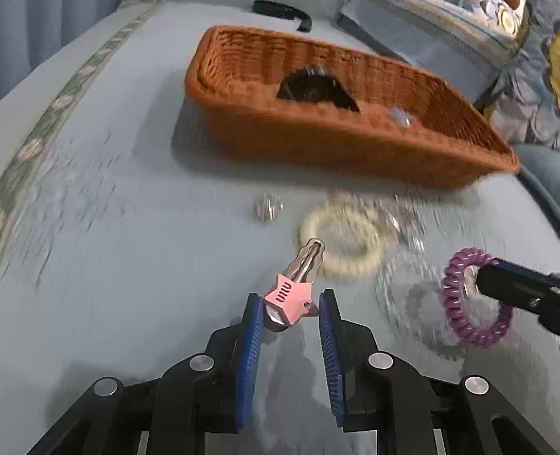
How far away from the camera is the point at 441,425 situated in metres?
0.06

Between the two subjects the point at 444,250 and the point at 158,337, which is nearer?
the point at 158,337

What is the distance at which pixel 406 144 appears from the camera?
0.19 meters

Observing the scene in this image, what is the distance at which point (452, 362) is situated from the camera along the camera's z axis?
0.494 ft

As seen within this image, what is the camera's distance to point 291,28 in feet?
2.19

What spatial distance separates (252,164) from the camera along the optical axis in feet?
0.75

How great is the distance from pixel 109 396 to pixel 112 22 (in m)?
0.78

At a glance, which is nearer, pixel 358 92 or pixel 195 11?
pixel 358 92

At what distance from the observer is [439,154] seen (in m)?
0.20

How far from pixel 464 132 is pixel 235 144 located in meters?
0.24

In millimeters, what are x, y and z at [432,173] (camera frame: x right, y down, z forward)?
(128, -45, 243)

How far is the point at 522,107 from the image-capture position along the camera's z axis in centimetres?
37.2

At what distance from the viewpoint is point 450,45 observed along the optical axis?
529mm

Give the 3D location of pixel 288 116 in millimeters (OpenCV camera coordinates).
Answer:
(5, -63, 172)

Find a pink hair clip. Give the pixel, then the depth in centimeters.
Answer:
(293, 291), 12.9 centimeters

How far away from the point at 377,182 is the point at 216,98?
14.6cm

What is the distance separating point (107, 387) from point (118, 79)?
339 mm

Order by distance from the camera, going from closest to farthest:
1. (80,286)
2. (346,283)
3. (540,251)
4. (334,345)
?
(334,345)
(80,286)
(346,283)
(540,251)
